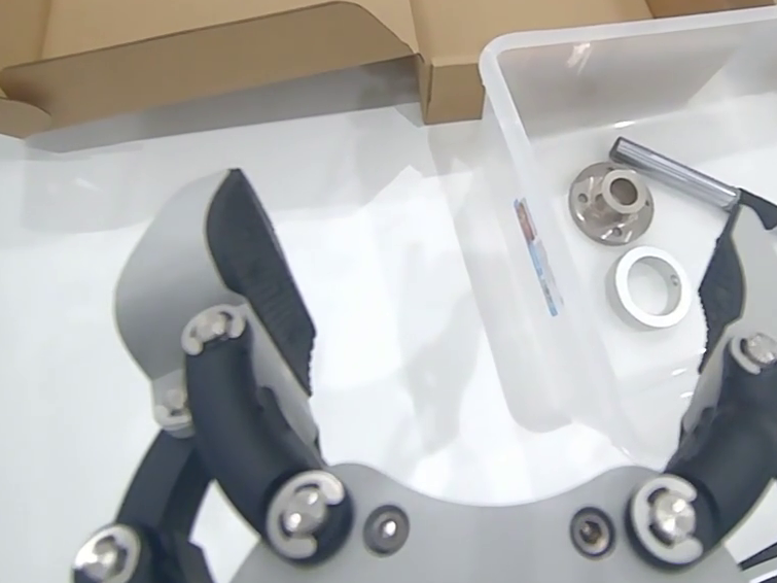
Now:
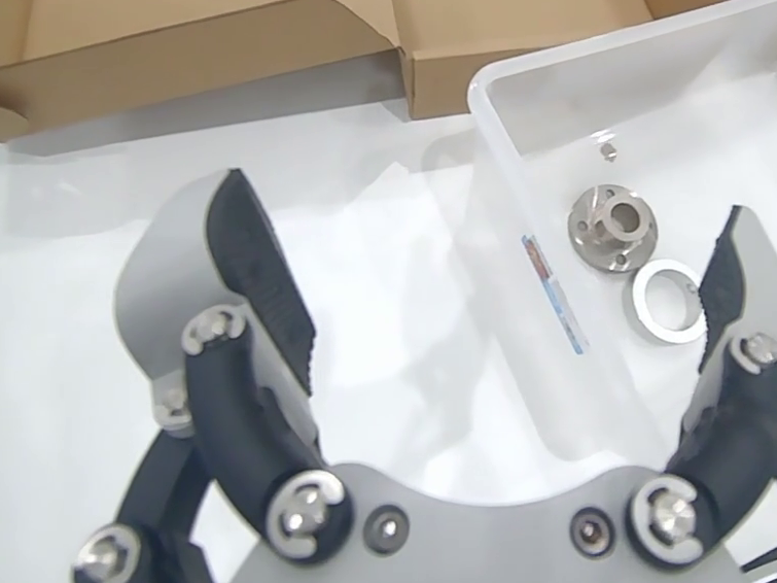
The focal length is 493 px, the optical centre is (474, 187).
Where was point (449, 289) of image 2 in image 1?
[462, 290]
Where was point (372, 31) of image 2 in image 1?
[393, 37]
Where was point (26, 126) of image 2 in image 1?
[48, 121]
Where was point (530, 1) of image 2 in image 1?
[540, 10]
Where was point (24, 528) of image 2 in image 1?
[40, 524]
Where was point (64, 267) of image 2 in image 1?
[82, 263]
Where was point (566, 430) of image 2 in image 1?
[576, 428]
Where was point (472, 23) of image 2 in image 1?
[485, 30]
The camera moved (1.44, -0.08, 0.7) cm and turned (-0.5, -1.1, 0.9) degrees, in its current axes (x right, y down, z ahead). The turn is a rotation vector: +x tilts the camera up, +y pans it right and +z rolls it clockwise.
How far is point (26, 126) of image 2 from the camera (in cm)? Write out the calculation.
Same point in image 1: (48, 121)
Lens distortion: too large to triangulate
Depth: about 22.9 cm
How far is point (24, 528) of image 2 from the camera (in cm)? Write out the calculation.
Same point in image 1: (40, 524)
Lens distortion: too large to triangulate
Depth: about 21.0 cm
